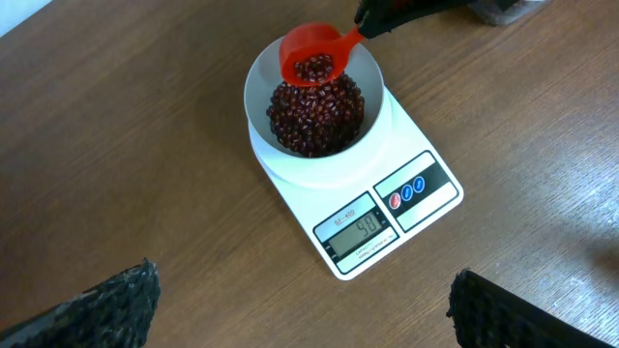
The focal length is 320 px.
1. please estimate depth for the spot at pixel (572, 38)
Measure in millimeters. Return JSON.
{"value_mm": 343}
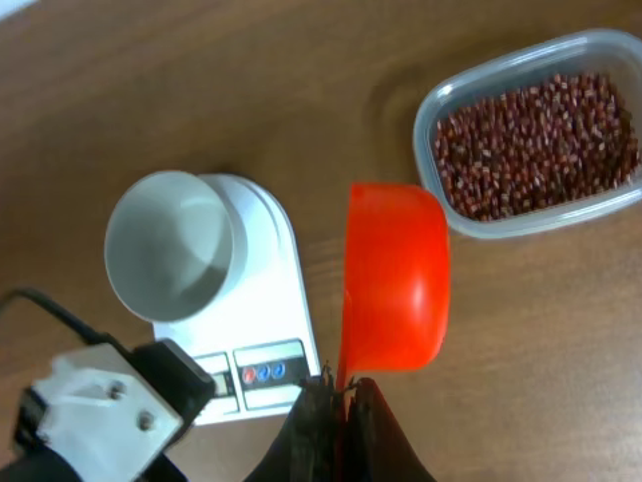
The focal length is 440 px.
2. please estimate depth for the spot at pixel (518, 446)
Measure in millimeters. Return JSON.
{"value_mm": 331}
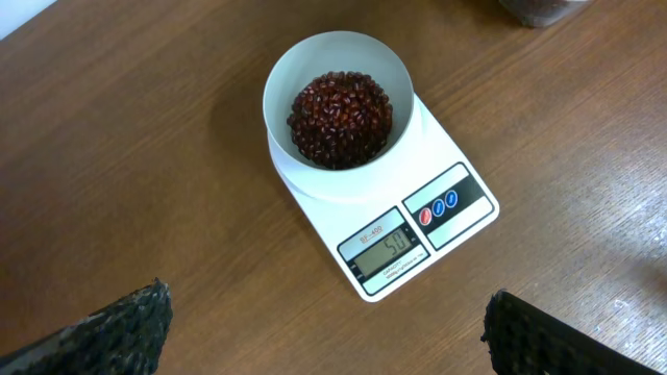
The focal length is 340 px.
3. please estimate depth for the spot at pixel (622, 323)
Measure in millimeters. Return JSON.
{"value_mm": 297}
